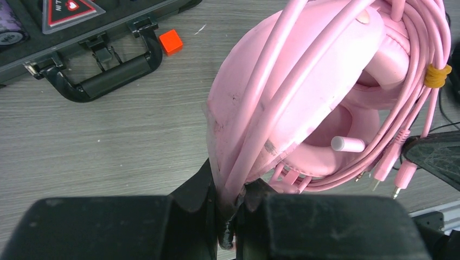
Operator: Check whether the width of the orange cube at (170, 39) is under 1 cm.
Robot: nope
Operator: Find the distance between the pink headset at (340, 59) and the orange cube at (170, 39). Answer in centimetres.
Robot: 28.5
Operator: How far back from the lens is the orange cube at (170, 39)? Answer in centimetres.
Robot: 32.5
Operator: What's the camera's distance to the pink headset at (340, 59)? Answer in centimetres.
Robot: 8.9
